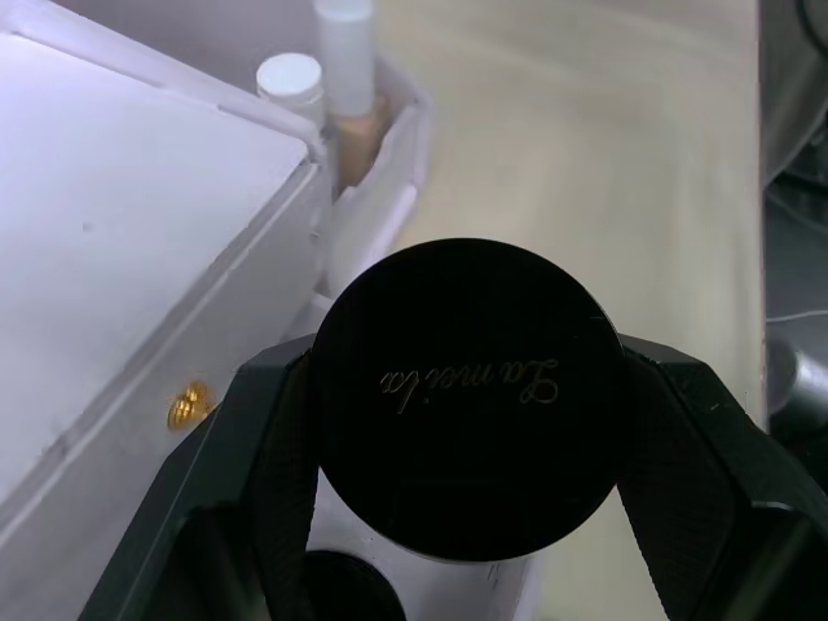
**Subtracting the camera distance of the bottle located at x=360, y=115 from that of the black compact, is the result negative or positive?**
Negative

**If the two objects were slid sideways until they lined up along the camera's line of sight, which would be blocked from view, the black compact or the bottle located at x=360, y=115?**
The bottle

